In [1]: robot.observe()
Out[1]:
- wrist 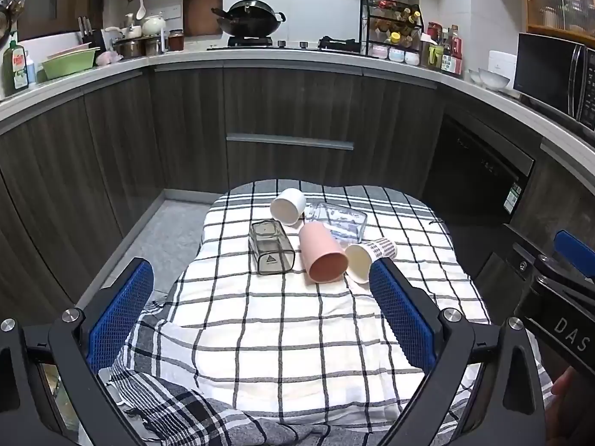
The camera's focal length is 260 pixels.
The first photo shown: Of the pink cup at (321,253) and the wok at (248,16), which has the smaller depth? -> The pink cup
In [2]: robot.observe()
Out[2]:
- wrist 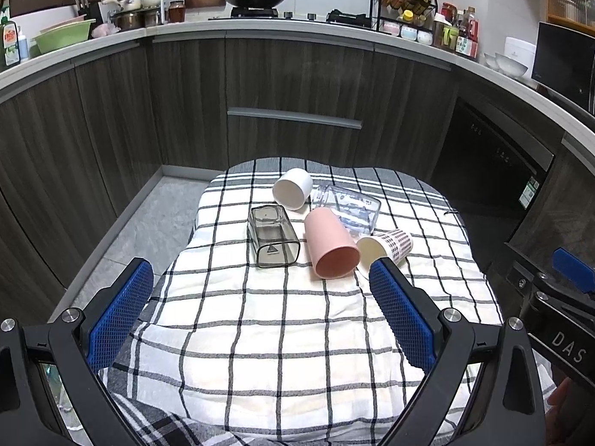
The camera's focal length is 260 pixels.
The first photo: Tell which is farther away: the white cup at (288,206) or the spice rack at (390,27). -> The spice rack
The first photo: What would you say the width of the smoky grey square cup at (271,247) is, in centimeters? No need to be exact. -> ~7 cm
